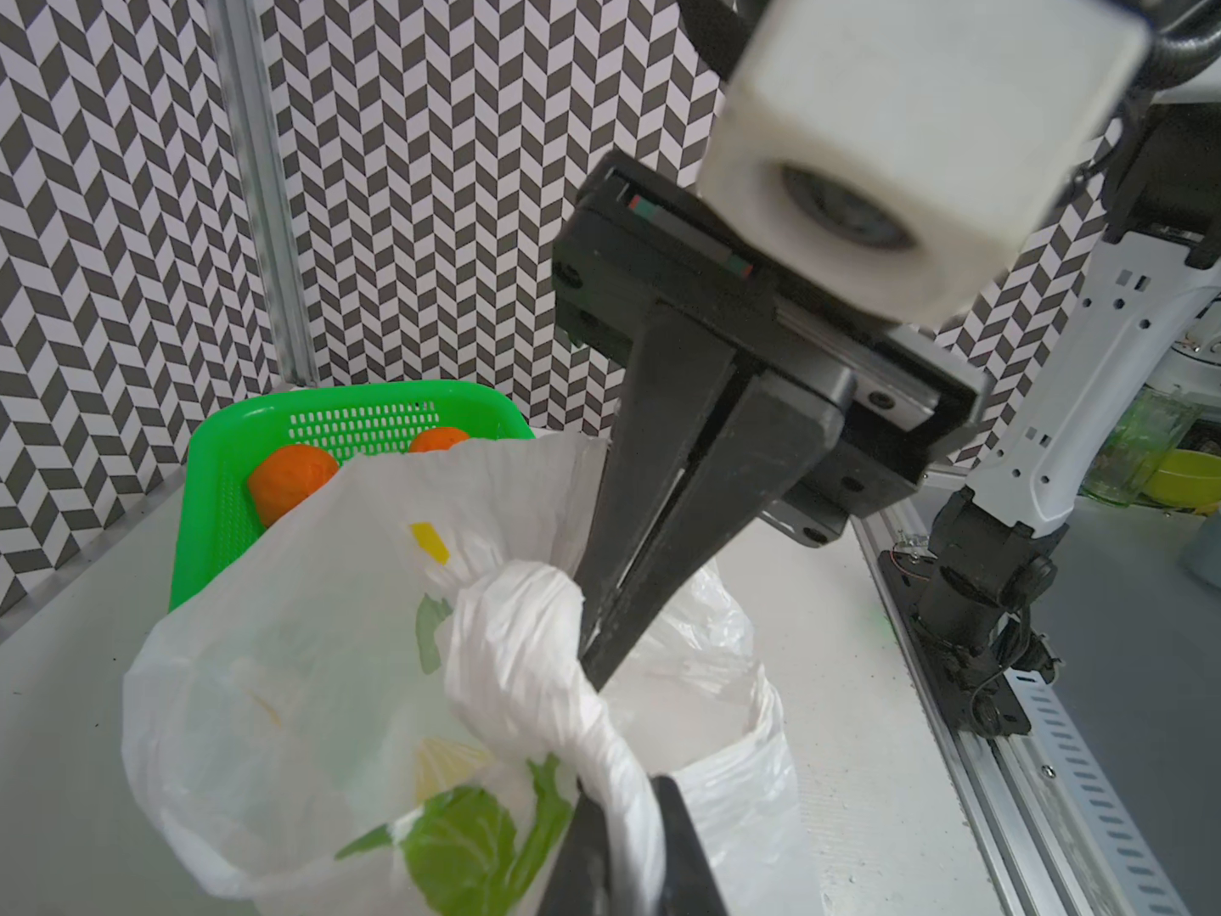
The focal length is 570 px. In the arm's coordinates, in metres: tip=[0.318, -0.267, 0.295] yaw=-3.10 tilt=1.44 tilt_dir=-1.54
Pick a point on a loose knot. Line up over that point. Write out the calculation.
Loose knot: at (531, 638)
Going straight down, the gripper lands at: (604, 793)
Error right in the picture ≈ -0.013 m
Error up in the picture ≈ 0.016 m
Picture right, in the arm's axes = (cos(yaw), sin(yaw)) = (cos(-3.10), sin(-3.10)) = (-0.999, -0.042)
Picture up, in the arm's axes = (-sin(yaw), cos(yaw)) = (0.042, -0.999)
Move = error right · picture right + error up · picture up = -0.013 · (-0.999, -0.042) + 0.016 · (0.042, -0.999) = (0.014, -0.015) m
Target = tip + move = (0.318, -0.267) + (0.014, -0.015) = (0.332, -0.282) m
Length of the move = √(0.014² + (-0.015)²) = 0.021 m
Lined up before moving (within 0.02 m)? 0.021 ≥ 0.02, so no
